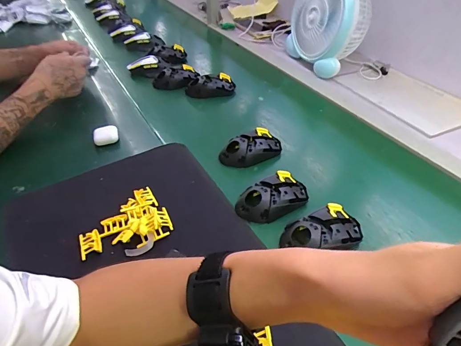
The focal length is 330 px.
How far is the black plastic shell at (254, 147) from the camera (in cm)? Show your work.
Edges: (219, 161), (277, 138)
Real span ≈ 11.3 cm
Span in pixels = √((277 − 219)² + (161 − 138)²) = 62 px
Distance from the camera = focal length × real span ÷ span in pixels = 330 × 11.3 ÷ 62 = 60.1 cm
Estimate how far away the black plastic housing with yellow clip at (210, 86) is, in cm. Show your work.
Edges: (185, 89), (235, 85)
Real span ≈ 12.2 cm
Span in pixels = √((235 − 185)² + (89 − 85)²) = 50 px
Distance from the camera = focal length × real span ÷ span in pixels = 330 × 12.2 ÷ 50 = 80.5 cm
